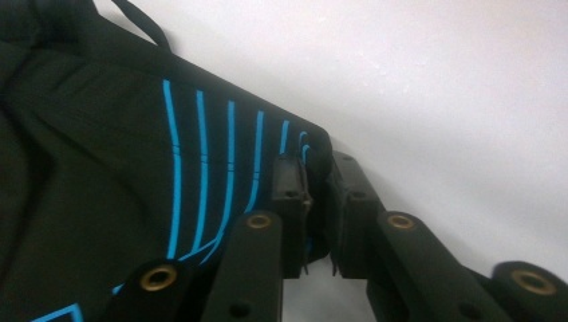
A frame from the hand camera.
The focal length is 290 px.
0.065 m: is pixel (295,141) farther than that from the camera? Yes
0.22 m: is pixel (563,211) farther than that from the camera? No
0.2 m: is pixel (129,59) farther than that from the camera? No
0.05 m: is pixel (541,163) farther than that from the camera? Yes
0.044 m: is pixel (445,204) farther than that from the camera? Yes
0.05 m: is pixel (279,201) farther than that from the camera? Yes
